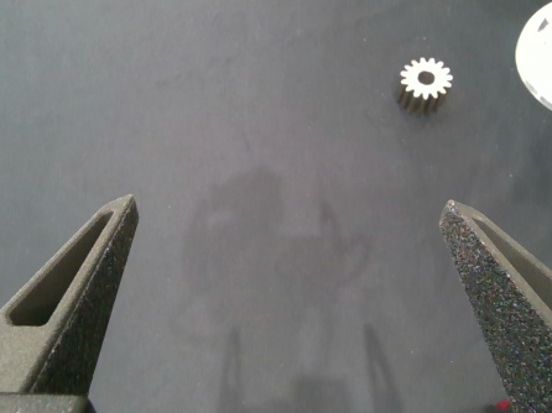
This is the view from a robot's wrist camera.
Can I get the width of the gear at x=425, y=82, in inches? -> From the image, the width of the gear at x=425, y=82 is estimated at 1.5 in.
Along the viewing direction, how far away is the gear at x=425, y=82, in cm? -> From where the picture was taken, the gear at x=425, y=82 is about 35.0 cm away.
